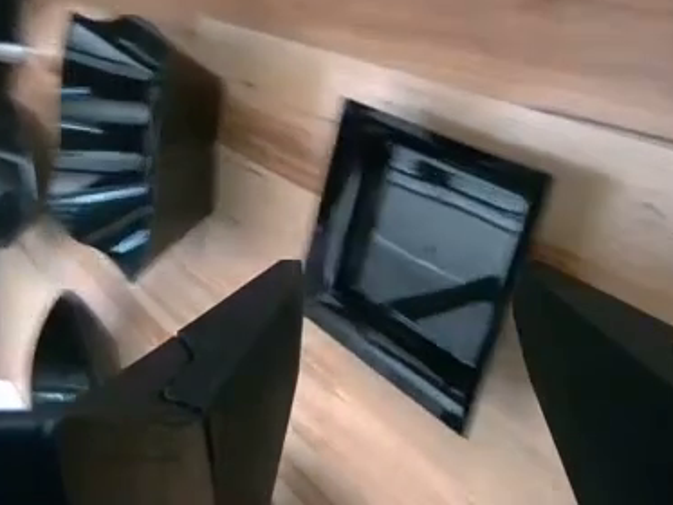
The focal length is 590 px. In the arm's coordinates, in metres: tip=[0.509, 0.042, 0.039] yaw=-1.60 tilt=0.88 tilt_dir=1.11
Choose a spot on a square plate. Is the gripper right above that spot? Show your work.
Square plate: pixel (426, 257)
Spot straight below the gripper: (533, 256)
Gap right in the image ≈ -0.024 m
Gap up in the image ≈ -0.002 m
Image right, in the arm's axes = (cos(yaw), sin(yaw)) = (cos(-1.60), sin(-1.60)) = (-0.029, -1.000)
Image up, in the arm's axes = (-sin(yaw), cos(yaw)) = (1.000, -0.029)
Move = gap right × image right + gap up × image up = -0.024 × (-0.029, -1.000) + (-0.002) × (1.000, -0.029) = (-0.001, 0.024) m
Target = tip + move = (0.509, 0.042) + (-0.001, 0.024) = (0.508, 0.066) m
Length of the move = √((-0.001)² + 0.024²) = 0.024 m
Lined up (within 0.02 m)? 0.024 ≥ 0.02, so no
